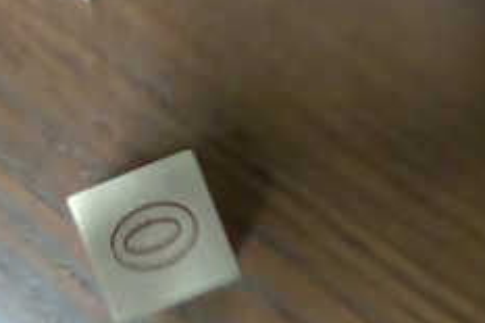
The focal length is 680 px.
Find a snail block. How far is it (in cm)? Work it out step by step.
Pixel: (144, 217)
Endpoints: (129, 174), (179, 300)
Size in pixels = sqrt((179 - 129)**2 + (300 - 174)**2) = 136 px
True size ~ 2.9 cm
Depth = focal length * true size / size in pixels = 680 * 2.9 / 136 = 14.5 cm
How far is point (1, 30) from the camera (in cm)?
17.7
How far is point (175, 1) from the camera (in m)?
0.18
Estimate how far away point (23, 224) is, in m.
0.18
